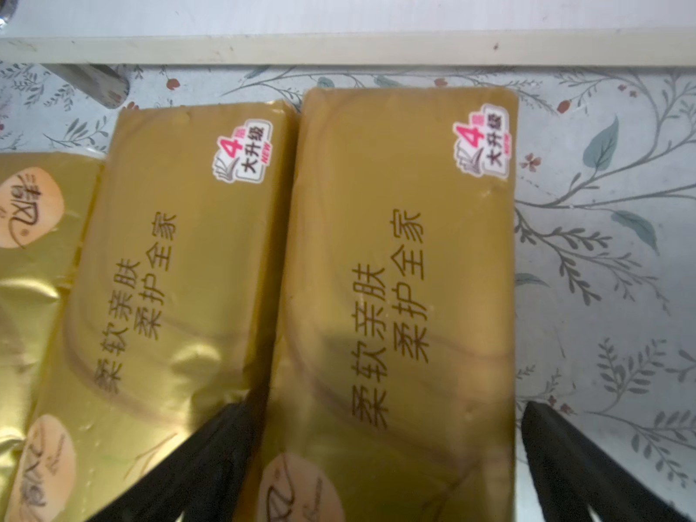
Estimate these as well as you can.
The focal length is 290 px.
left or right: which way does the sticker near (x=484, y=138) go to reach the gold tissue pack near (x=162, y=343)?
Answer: left
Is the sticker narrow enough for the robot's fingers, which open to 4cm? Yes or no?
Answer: yes
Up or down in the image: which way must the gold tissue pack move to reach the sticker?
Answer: up
